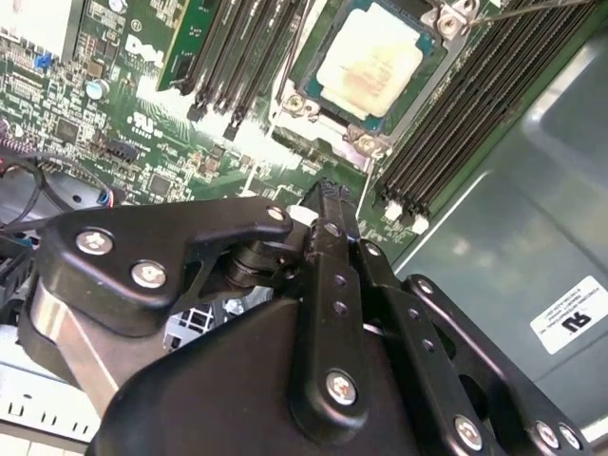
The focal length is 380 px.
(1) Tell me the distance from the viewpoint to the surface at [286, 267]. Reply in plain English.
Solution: The z-distance from the camera to the surface at [286, 267] is 11.3 cm.
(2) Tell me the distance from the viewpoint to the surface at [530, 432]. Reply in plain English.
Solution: The z-distance from the camera to the surface at [530, 432] is 7.9 cm.
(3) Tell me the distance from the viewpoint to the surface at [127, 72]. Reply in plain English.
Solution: The z-distance from the camera to the surface at [127, 72] is 19.8 cm.
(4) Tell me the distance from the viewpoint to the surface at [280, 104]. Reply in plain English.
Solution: The z-distance from the camera to the surface at [280, 104] is 19.8 cm.
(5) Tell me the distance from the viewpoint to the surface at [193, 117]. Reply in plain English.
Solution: The z-distance from the camera to the surface at [193, 117] is 19.3 cm.
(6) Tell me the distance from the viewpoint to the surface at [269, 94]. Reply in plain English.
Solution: The z-distance from the camera to the surface at [269, 94] is 20.4 cm.
